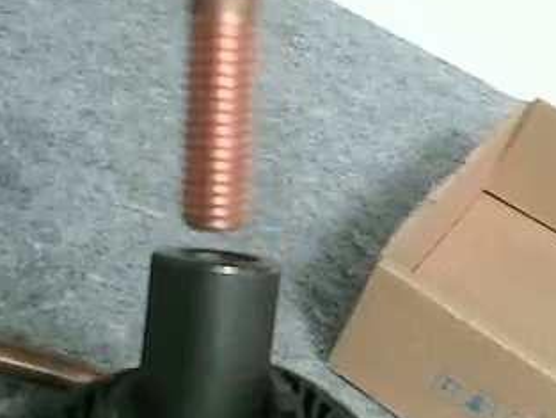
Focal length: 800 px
In the depth comparison of the loose copper bolt at (11,349) and the black sleeve at (210,376), the closer one is the black sleeve.
Seen from the camera, pixel (233,351) lies at a depth of 0.116 metres.
The camera depth at pixel (444,237) is 0.335 metres.
As for pixel (405,153) and pixel (128,265), the farther away is pixel (405,153).
Measured in 3D, the distance from the loose copper bolt at (11,349) to the black sleeve at (210,376) is 0.130 metres.
Pixel (54,47) appears at a camera distance of 0.364 metres.
Of the two, pixel (389,322) and pixel (299,262), the farther is pixel (299,262).
